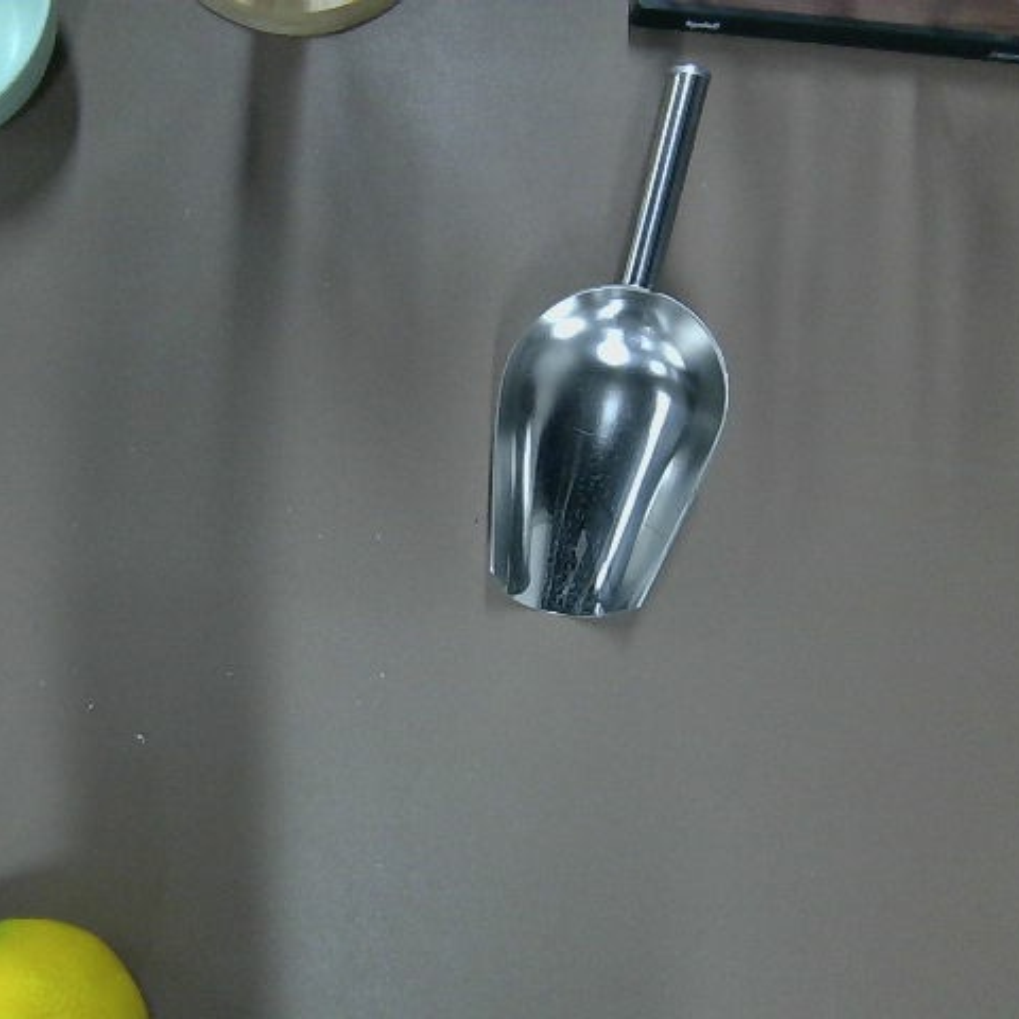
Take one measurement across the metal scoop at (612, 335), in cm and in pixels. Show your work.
Physical span ≈ 8.4 cm
Edges: (548, 310), (728, 382)
Span in the image = √((728 − 548)² + (382 − 310)²) = 194 px
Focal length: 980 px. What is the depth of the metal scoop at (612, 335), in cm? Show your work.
Depth = focal length × physical span ÷ span in the image = 980 × 8.4 ÷ 194 = 42.4 cm
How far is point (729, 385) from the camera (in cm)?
46.4
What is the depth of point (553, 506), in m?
0.441
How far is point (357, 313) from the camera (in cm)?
46.1
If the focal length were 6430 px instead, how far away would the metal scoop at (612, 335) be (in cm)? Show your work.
Depth = focal length × physical span ÷ span in the image = 6430 × 8.4 ÷ 194 = 278.4 cm
